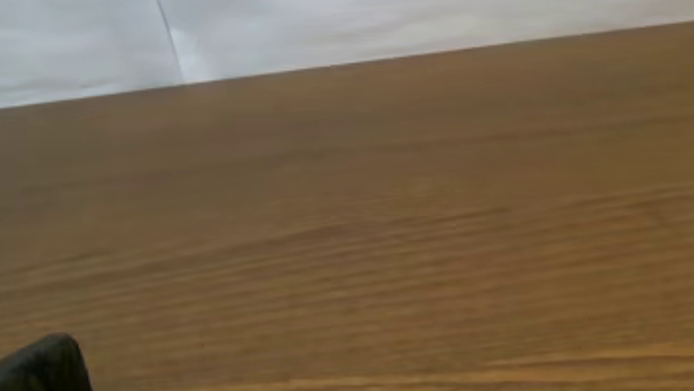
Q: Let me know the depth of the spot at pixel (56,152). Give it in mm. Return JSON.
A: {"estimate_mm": 577}
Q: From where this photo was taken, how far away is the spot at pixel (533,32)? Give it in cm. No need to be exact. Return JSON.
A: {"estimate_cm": 61}
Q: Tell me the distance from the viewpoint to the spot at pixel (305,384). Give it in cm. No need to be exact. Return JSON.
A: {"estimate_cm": 32}
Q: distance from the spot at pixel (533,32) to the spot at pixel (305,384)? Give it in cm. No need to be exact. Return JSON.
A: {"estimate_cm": 43}
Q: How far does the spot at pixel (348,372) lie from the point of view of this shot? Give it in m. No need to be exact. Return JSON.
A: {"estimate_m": 0.32}
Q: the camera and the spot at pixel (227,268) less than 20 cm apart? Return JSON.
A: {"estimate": false}
